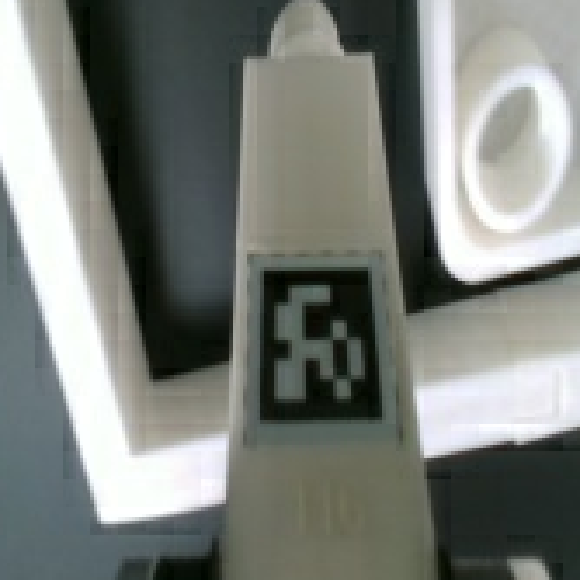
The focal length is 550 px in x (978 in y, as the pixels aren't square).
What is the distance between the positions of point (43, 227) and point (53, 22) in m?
0.040

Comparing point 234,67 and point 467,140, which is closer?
point 467,140

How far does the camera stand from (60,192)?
192 mm

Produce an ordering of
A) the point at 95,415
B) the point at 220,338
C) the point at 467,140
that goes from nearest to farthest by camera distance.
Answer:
the point at 467,140 < the point at 95,415 < the point at 220,338

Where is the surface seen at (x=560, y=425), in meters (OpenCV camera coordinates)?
(0.102, 0.029, 0.206)

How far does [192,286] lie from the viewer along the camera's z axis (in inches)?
9.27

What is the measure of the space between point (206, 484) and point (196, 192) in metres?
0.068

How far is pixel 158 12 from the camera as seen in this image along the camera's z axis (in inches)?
7.98

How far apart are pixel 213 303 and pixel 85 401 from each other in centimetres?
5.6

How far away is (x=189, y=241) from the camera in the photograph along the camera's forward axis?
22.9 centimetres

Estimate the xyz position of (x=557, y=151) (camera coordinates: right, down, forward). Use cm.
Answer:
(8.6, -2.5, 17.8)

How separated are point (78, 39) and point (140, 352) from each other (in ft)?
0.255

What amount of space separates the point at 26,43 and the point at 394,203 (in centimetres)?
13.5

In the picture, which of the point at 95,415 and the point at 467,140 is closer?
the point at 467,140

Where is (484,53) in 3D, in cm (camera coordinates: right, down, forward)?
(6.5, -4.4, 18.5)

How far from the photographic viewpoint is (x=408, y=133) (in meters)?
0.210

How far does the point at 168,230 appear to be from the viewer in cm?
22.8

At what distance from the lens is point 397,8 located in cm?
19.7

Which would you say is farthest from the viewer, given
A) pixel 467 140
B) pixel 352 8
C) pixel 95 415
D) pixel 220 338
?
pixel 220 338

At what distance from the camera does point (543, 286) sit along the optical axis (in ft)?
0.724

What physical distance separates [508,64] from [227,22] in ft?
0.319

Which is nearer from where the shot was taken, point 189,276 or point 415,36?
point 415,36

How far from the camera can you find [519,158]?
20.0 cm
